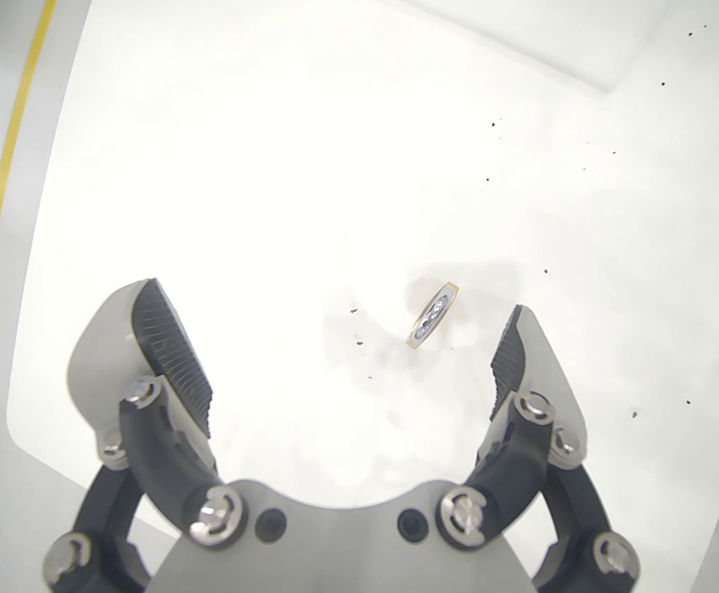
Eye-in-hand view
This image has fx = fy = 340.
Along the viewing direction, how far away is the padlock at (434, 316)? Round it.
Answer:
around 0.18 m
How much farther off is the spot at pixel (7, 128) than the spot at pixel (696, 421)? Round it.
Answer:
around 1.17 m
Give me the range from the camera to the spot at pixel (271, 58). Round it.
Answer:
around 0.26 m
What distance separates the thin flat sheet at (509, 10) from the camera? Round it.
Answer:
around 0.22 m
depth from camera for the spot at pixel (427, 166)
Round it.
Answer:
around 0.23 m
Estimate how far the spot at pixel (696, 421) lies from the spot at pixel (240, 176) in the physical scene. Round it.
Answer:
around 0.35 m
